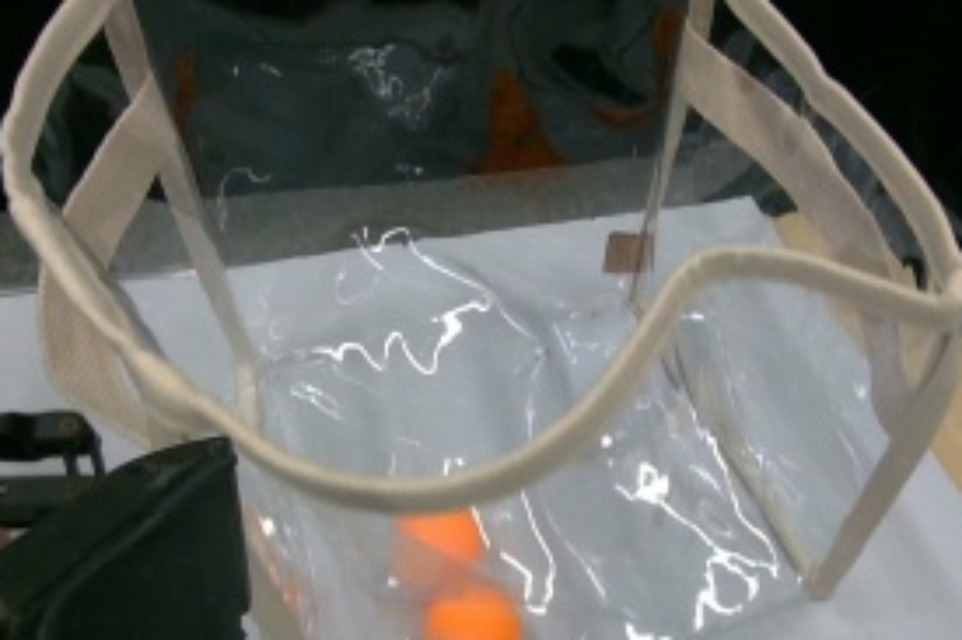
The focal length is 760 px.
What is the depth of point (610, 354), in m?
0.43
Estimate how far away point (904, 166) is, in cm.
21.3
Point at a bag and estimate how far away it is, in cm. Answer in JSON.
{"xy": [550, 313], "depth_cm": 44.4}
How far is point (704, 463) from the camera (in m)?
0.40
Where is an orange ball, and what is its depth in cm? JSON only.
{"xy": [474, 624], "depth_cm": 32.4}
